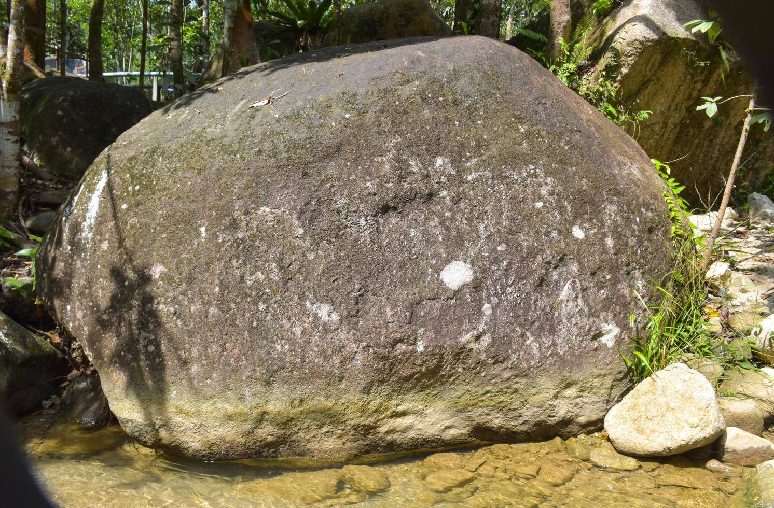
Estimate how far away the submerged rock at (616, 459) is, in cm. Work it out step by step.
Edges: (595, 446), (633, 470)
Real size ≈ 23.8 cm
Apparent size = √((633 − 595)² + (470 − 446)²) = 45 px
Focal length ≈ 570 px
Depth = focal length × real size ÷ apparent size = 570 × 23.8 ÷ 45 = 301.5 cm
